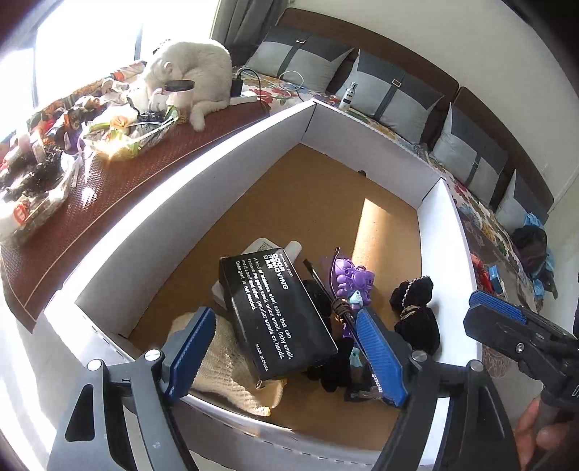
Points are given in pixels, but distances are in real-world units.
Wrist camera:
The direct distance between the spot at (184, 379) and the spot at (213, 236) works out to 190 mm.
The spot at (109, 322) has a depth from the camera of 121 mm.
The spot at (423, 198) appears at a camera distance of 391 mm.
